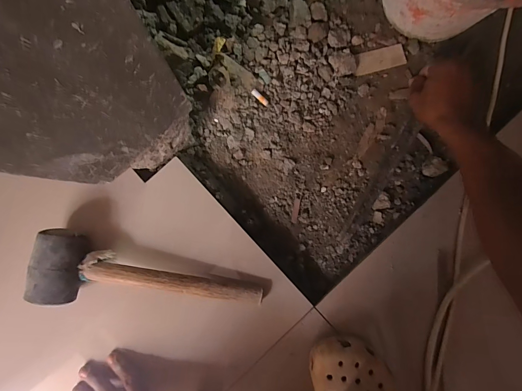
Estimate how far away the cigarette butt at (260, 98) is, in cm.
48.9
